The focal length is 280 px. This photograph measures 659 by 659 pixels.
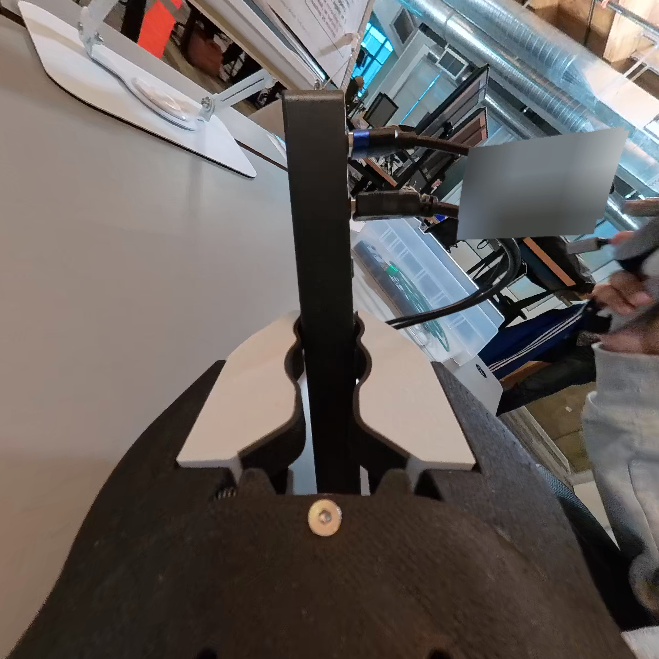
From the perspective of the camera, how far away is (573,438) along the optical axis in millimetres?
3549

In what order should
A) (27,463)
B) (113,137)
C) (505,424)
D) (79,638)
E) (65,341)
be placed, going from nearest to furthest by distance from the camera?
(79,638)
(27,463)
(65,341)
(113,137)
(505,424)

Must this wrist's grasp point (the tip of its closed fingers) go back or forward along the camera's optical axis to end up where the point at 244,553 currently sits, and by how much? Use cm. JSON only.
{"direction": "back", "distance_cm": 9.9}

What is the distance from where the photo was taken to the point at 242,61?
3.87 m

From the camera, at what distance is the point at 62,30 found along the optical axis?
29.2 cm

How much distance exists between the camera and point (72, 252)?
0.16 meters

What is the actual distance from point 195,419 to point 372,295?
392 millimetres

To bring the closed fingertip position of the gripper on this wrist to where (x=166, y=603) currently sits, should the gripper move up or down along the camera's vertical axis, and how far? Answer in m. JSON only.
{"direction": "down", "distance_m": 0.049}

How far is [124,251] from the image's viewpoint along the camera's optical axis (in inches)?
7.23

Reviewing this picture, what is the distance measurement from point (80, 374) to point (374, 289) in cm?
39.6

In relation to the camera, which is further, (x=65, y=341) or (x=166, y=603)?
(x=65, y=341)

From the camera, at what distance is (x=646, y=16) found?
286.9 cm

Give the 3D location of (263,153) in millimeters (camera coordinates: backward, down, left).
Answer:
(-510, -324, 123)

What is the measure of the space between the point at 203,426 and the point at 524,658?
2.76 inches

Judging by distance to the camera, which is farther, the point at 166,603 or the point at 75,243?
the point at 75,243

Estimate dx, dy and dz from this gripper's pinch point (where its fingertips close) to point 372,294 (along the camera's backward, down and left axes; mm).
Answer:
(-297, -47, -71)

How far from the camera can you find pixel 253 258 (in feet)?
0.92

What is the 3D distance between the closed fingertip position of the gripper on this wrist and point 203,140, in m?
0.36

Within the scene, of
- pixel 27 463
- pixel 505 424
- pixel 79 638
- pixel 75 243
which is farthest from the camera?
pixel 505 424

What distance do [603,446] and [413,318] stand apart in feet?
1.04

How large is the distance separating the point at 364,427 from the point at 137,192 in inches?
10.40

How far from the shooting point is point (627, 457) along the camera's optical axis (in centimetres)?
31.0

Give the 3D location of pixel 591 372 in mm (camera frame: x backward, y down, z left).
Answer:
(-1737, 269, -1647)

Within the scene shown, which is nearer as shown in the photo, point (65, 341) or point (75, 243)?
point (65, 341)

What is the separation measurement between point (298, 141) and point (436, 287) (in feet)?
1.27

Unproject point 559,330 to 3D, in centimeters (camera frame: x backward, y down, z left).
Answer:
(-178.4, 0.6, -148.7)

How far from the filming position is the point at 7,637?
0.257ft
